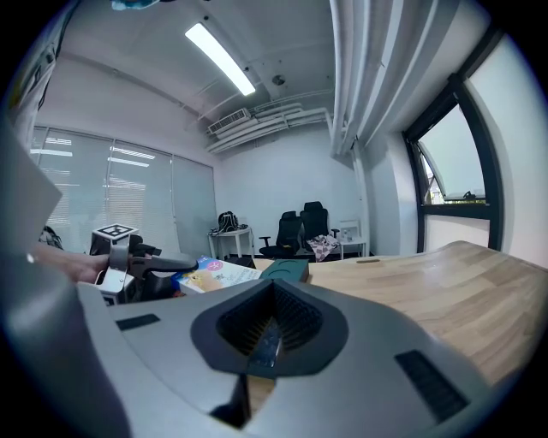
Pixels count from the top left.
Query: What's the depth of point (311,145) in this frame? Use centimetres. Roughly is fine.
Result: The camera is 245 cm from point (311,145).
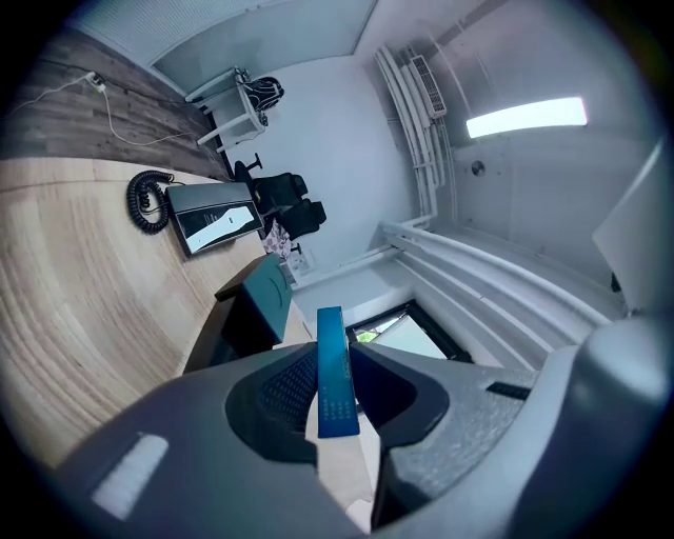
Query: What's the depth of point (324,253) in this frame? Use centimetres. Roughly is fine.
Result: The camera is 267 cm from point (324,253).
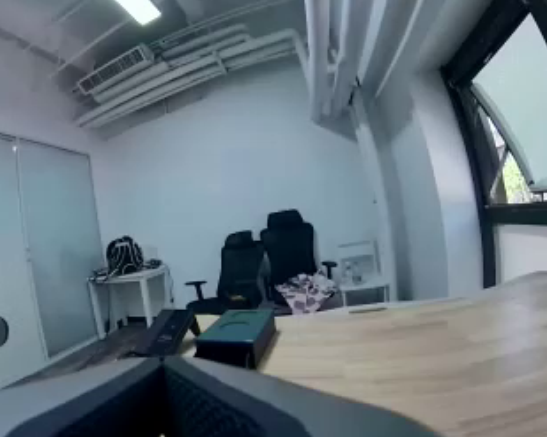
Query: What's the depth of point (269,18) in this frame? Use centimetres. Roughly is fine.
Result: The camera is 263 cm from point (269,18).
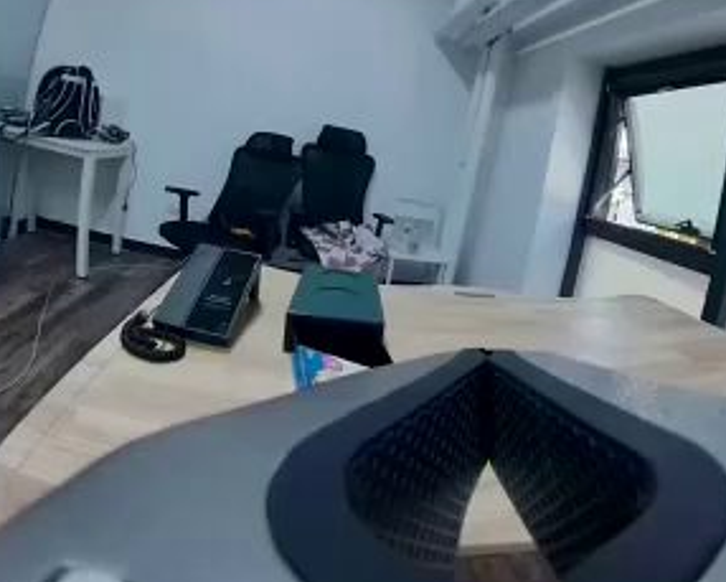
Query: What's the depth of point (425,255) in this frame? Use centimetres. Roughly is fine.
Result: The camera is 262 cm from point (425,255).
